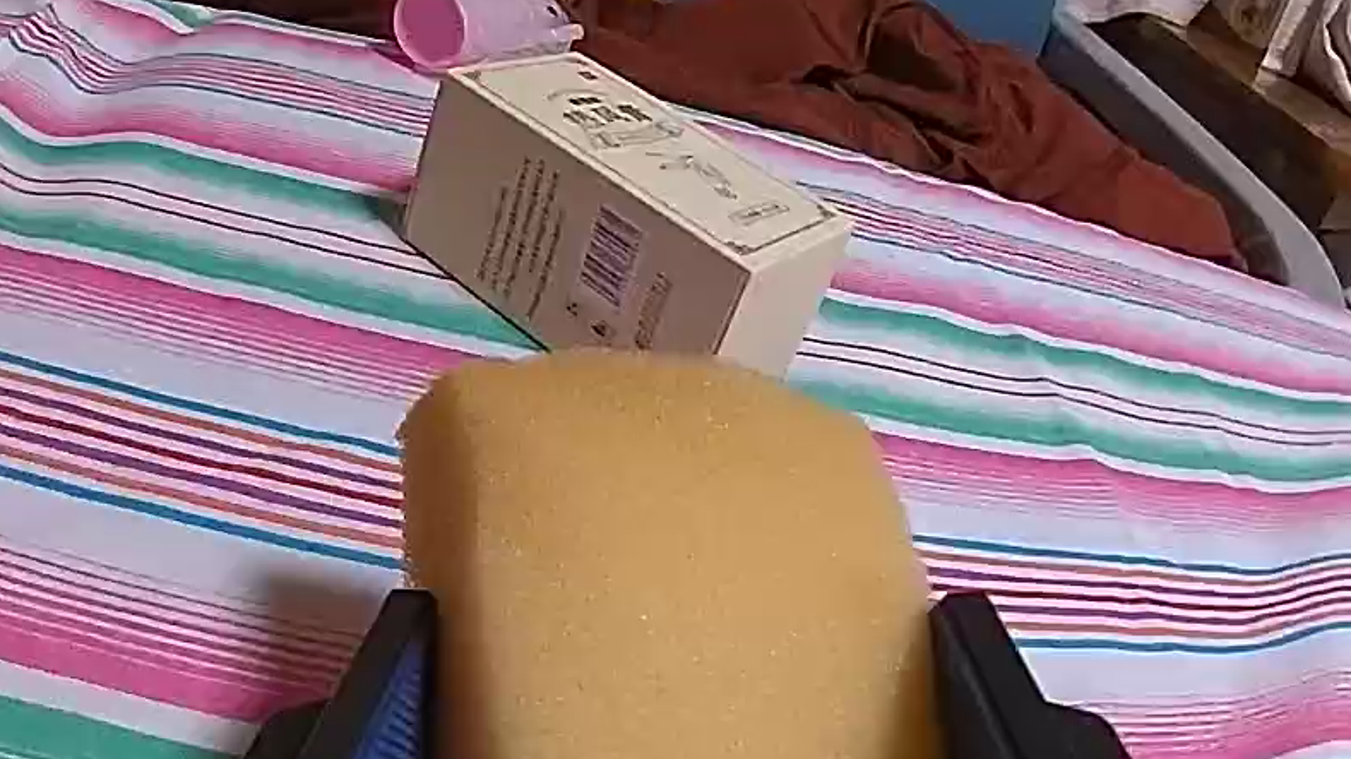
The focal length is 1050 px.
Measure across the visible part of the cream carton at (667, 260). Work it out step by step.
Actual span ≈ 10.7 cm
Opposite edges: (427, 127), (801, 335)
Span in the image = √((801 − 427)² + (335 − 127)²) = 428 px
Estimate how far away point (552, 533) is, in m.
0.111
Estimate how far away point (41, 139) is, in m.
0.265
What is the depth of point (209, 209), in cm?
25.9
